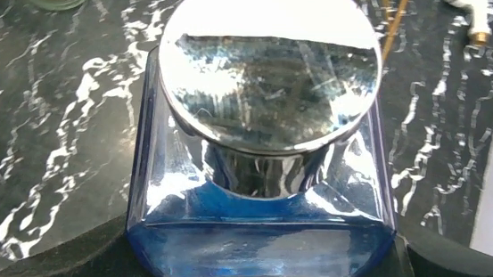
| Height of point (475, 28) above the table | 16 mm |
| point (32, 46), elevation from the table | 0 mm |
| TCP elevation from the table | 287 mm |
